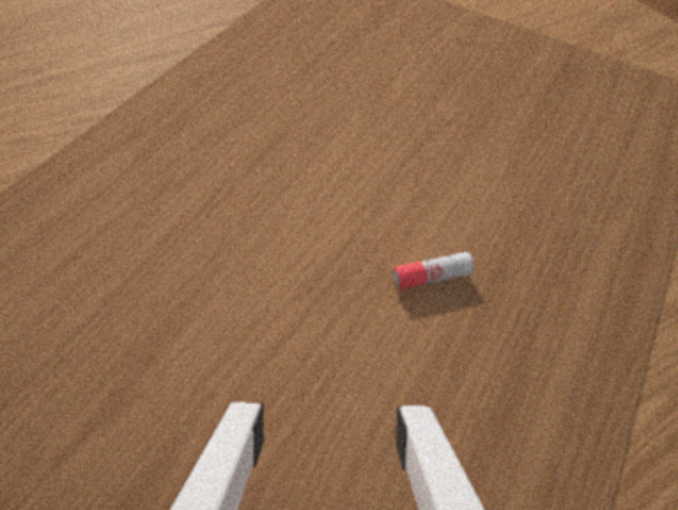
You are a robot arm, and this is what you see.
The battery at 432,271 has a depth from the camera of 29.2 cm.
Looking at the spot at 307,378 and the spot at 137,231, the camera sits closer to the spot at 307,378.
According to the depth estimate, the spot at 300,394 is 24.9 cm from the camera.
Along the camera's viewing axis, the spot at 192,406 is 23.9 cm out.
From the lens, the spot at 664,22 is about 53.9 cm away.
